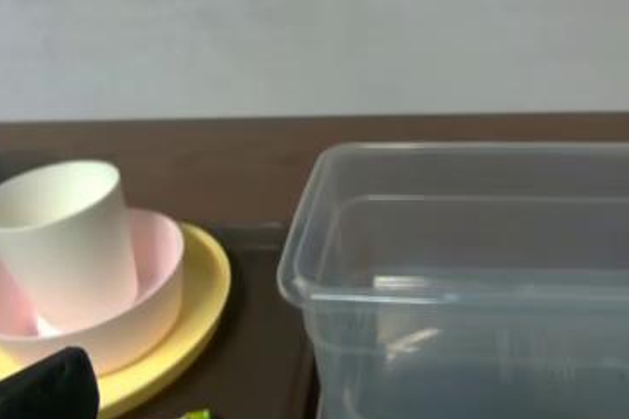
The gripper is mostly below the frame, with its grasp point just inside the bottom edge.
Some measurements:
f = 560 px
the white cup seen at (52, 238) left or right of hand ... Left
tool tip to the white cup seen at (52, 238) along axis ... 18.0cm
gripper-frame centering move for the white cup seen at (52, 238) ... 16.3cm to the left; 6.9cm down
